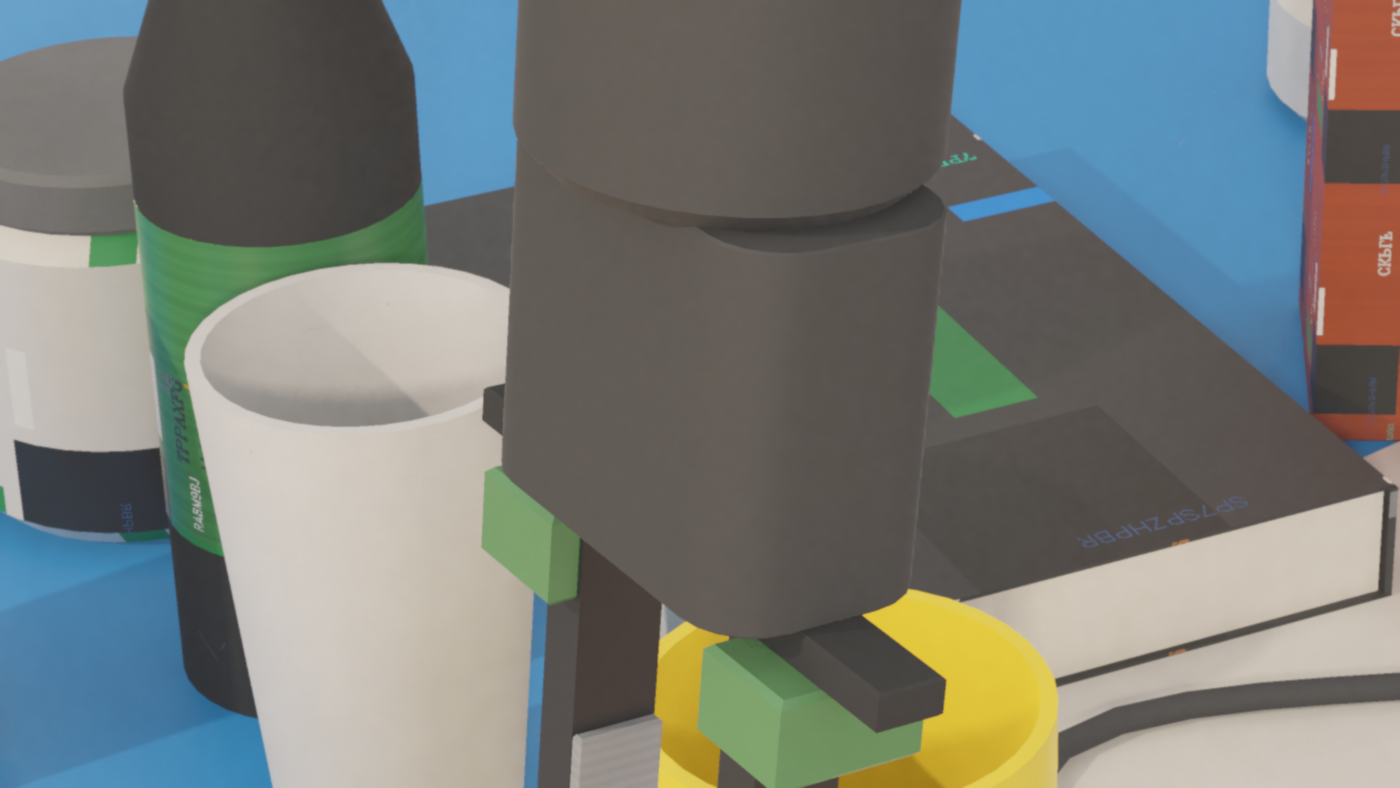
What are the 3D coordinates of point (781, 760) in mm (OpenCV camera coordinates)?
(11, 48, 535)

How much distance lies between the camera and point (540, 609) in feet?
3.039

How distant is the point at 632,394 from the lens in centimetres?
53.6

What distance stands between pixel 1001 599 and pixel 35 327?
0.745 ft

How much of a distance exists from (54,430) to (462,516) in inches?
7.30

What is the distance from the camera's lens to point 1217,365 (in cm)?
95.6

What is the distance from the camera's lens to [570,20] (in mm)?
510

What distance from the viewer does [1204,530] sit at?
891mm

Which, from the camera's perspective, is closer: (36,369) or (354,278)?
(354,278)

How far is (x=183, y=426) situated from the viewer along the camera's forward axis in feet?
2.832

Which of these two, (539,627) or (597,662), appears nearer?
(597,662)

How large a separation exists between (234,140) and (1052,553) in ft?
0.653

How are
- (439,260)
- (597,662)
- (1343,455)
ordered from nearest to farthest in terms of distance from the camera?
(597,662) < (1343,455) < (439,260)

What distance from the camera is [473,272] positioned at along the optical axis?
1008 mm

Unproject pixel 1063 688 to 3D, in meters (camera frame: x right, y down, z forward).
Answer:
(0.079, 0.064, 0.891)

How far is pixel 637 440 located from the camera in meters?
0.537

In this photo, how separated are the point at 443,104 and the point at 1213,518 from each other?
1.127ft

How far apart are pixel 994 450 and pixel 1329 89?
0.372ft

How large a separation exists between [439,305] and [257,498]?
65 mm

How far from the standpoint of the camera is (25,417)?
94.0 centimetres

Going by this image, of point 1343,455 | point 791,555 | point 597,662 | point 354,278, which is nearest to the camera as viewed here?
point 791,555

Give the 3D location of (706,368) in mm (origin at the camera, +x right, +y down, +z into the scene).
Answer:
(1, -3, 520)
